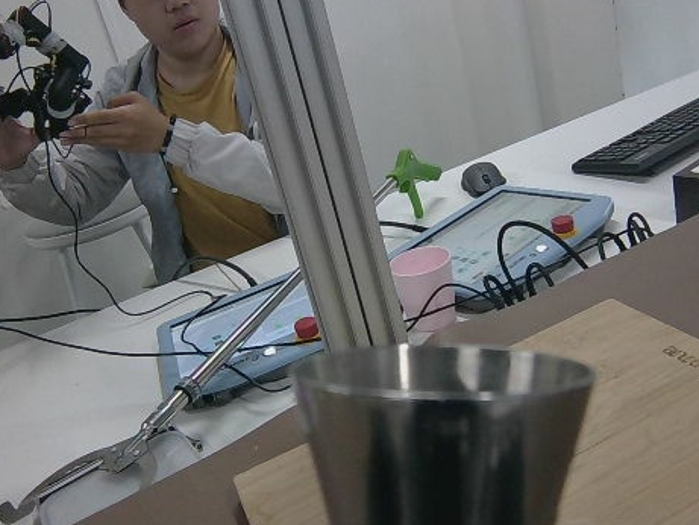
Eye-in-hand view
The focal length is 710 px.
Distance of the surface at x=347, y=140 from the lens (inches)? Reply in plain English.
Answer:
Around 19.4 in.
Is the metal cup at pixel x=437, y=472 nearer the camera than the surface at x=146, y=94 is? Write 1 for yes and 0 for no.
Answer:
1
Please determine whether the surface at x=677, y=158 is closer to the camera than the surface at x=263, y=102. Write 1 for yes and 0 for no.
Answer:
0
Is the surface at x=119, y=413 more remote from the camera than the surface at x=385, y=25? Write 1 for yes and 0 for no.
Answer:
0
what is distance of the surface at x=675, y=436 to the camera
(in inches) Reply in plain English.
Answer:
16.3 in, roughly.
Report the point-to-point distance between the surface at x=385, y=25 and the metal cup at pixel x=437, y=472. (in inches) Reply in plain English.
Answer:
roughly 100.3 in
